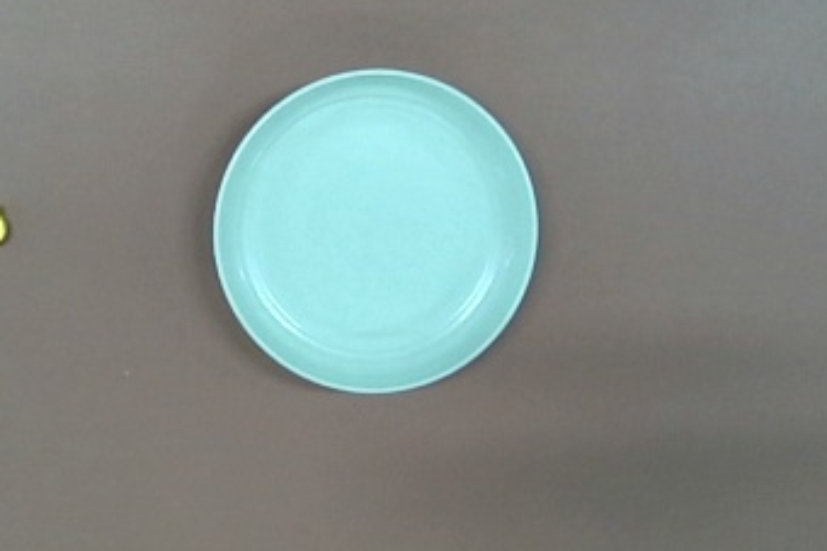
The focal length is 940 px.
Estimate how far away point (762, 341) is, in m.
0.622
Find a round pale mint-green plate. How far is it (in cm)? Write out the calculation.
Location: (377, 205)
Edge pixels: (214, 231), (537, 231)
Size in the image = 537 − 214 = 323 px
True size ≈ 19.8 cm
Distance = focal length × true size ÷ size in the image = 940 × 19.8 ÷ 323 = 57.6 cm
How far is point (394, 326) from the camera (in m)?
0.602
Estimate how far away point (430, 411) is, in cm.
62.0
